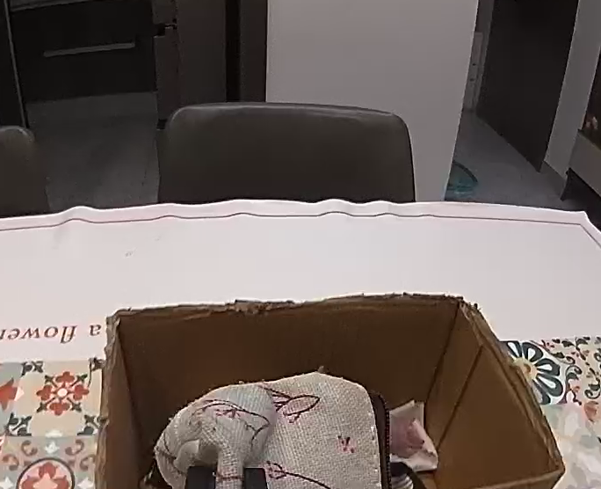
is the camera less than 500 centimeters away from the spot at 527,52 Yes
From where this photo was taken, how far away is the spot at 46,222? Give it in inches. About 27.3 inches
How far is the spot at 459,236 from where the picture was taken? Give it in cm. About 73.8 centimeters
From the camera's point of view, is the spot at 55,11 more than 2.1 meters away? Yes
